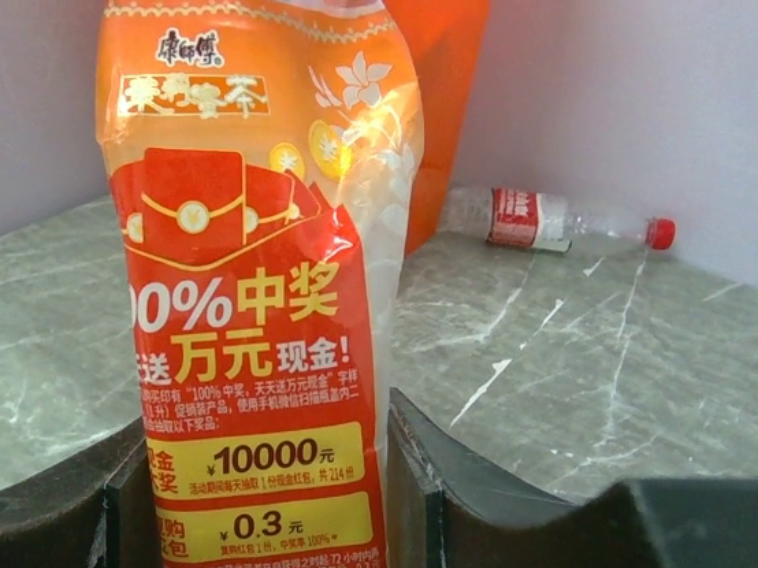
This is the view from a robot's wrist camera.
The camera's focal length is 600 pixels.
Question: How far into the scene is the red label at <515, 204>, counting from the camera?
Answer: 61.8 centimetres

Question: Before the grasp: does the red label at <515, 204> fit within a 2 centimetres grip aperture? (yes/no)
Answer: no

